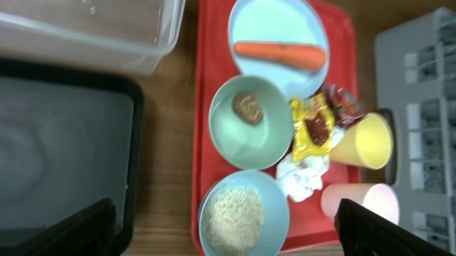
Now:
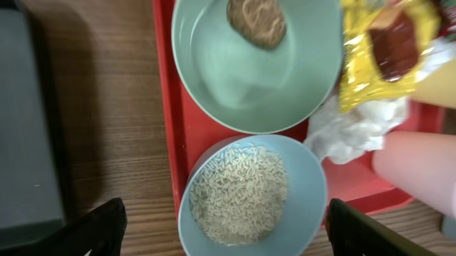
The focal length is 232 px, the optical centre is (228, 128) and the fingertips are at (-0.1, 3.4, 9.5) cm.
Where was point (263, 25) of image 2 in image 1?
[251, 112]
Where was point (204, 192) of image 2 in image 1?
[210, 213]
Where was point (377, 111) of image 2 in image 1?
[313, 162]
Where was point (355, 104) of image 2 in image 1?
[301, 157]
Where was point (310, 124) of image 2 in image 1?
[277, 171]
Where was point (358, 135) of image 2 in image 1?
[305, 177]
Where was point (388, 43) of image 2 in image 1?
[314, 126]
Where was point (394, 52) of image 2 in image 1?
[317, 131]
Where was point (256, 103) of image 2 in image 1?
[245, 156]
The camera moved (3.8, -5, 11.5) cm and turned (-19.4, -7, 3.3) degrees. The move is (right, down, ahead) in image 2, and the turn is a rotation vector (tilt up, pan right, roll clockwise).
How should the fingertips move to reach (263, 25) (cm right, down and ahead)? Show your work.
Match in image 1: (251, 112)
Lens distortion: small
Corrected for the turn = (251, 112) rotated by (19.4, 7, -3.3) degrees = (280, 24)
Shift in x = 280 - 263 = 17 px
Pixels from centre = 280 - 228 = 52 px
Depth = (focal length * move right - pixels from centre * move ahead) / shift = (232 * 3.8 - 52 * 11.5) / 17 = (881.6 - 598) / 17 = 283.6 / 17 = 16.7 cm
Right of the camera = (x - centre x) * depth / focal length = (263 - 228) * 16.7 / 232 = 2.5 cm
Down from the camera = (y - centre y) * depth / focal length = (25 - 128) * 16.7 / 232 = -7.4 cm
Offset = (right, down, depth) - fingertips = (2.5, -7.4, 16.7) - (-0.1, 3.4, 9.5) = (2.6, -10.8, 7.2) cm
If I closed now, would that point be between the fingertips? no
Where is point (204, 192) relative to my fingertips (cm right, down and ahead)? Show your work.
Match in image 1: (210, 213)
Lens distortion: small
Corrected for the turn = (210, 213) rotated by (19.4, 7, -3.3) degrees = (241, 131)
Shift in y = 131 - 192 = -61 px
Pixels from centre = 131 - 128 = 3 px
Depth = (focal length * move down - pixels from centre * move ahead) / shift = (232 * (-5) - 3 * 11.5) / (-61) = (-1160 - 34.5) / (-61) = -1194.5 / (-61) = 19.6 cm
Right of the camera = (x - centre x) * depth / focal length = (204 - 228) * 19.6 / 232 = -2.0 cm
Down from the camera = (y - centre y) * depth / focal length = (192 - 128) * 19.6 / 232 = 5.4 cm
Offset = (right, down, depth) - fingertips = (-2.0, 5.4, 19.6) - (-0.1, 3.4, 9.5) = (-1.9, 2.0, 10.1) cm
If I closed now, would that point be between the fingertips? no
